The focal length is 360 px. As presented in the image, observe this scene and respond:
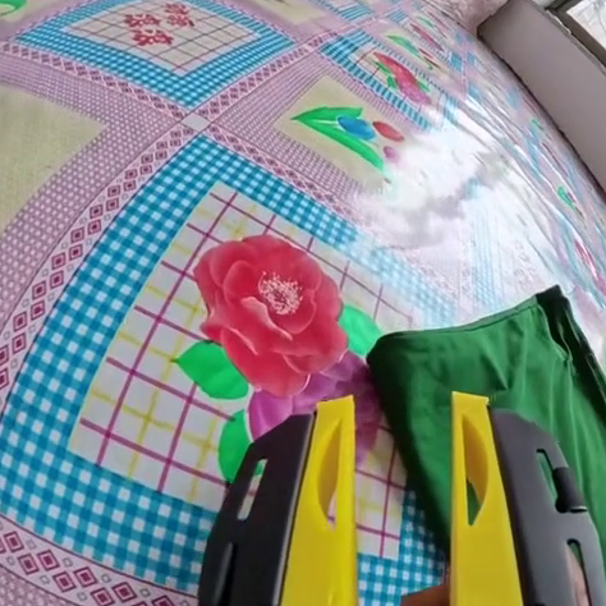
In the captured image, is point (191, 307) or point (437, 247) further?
point (437, 247)

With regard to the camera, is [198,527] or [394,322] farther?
[394,322]

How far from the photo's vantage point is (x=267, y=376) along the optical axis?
0.826ft

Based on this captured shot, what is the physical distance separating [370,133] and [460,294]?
0.264 m

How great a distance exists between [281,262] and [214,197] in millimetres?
83

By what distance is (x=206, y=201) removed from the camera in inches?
12.12

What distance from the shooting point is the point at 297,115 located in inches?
17.09

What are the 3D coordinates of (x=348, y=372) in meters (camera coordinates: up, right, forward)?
(-0.053, 0.034, 0.278)

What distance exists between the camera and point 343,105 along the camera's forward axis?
50.4 cm

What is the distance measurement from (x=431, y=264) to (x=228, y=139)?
25.2 cm

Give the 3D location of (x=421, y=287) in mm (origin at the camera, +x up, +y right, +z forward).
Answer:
(20, 121, 370)

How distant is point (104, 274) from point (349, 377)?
19.4 centimetres

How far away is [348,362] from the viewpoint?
28.3cm

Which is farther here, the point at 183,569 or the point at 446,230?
the point at 446,230

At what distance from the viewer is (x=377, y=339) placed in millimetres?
308

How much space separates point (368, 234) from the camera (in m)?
0.375

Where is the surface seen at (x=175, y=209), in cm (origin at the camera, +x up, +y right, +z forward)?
(7.7, -10.3, 29.2)

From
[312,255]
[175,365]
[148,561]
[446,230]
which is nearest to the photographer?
[148,561]

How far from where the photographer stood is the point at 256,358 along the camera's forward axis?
10.06 inches

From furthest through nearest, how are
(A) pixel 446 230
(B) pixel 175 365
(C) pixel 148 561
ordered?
(A) pixel 446 230, (B) pixel 175 365, (C) pixel 148 561

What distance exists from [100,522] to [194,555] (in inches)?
2.30

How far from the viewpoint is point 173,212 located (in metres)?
0.289

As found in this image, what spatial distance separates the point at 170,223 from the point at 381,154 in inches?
12.21
